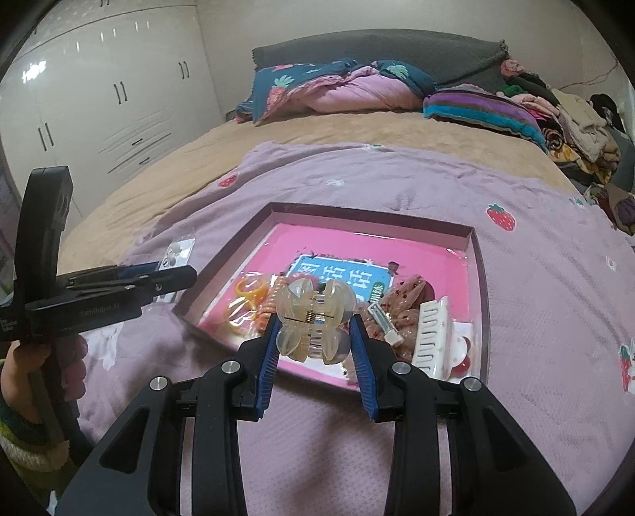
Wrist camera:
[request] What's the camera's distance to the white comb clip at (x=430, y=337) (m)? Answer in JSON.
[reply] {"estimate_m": 0.165}
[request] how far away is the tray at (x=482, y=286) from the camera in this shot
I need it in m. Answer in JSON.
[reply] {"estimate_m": 0.207}
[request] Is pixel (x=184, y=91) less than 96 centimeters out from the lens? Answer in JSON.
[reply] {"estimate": false}
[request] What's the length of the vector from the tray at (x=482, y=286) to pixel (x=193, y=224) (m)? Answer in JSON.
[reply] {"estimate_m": 0.454}
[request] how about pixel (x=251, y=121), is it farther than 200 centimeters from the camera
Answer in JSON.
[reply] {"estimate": false}
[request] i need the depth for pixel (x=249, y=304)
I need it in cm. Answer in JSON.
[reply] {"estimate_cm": 25.5}
